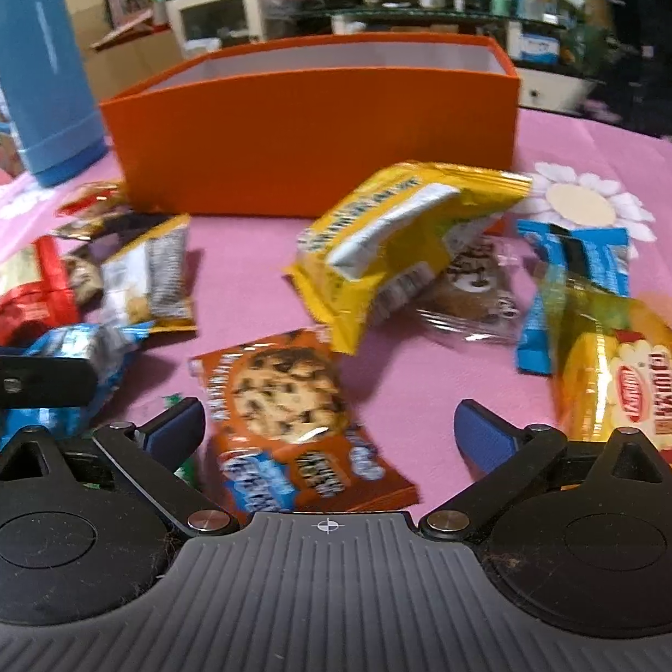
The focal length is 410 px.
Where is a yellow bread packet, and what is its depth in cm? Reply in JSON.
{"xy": [383, 244], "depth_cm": 16.0}
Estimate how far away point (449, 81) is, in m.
0.181
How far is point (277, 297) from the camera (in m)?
0.220
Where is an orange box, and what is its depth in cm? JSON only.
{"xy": [274, 129], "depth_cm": 22.8}
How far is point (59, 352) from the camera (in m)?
0.156
